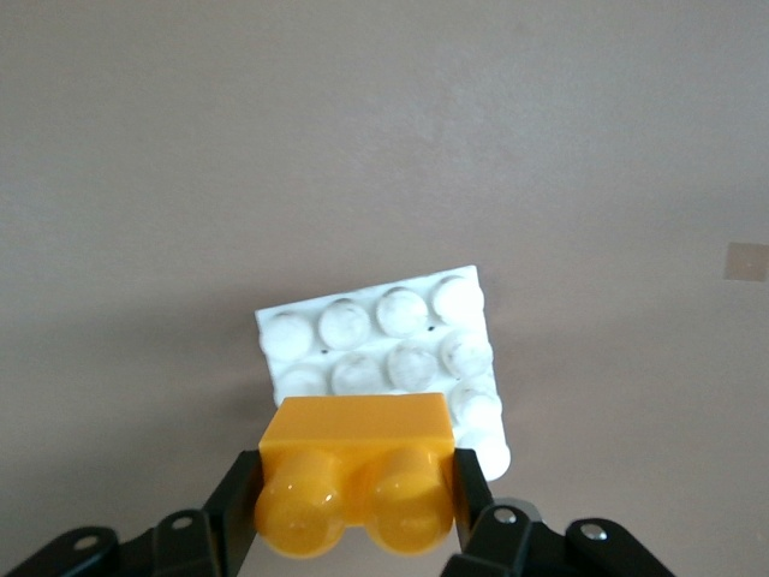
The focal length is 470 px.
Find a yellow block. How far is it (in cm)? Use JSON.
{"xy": [349, 462], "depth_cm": 14.8}
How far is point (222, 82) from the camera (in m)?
0.246
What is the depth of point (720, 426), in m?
0.299
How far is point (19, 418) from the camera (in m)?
0.263
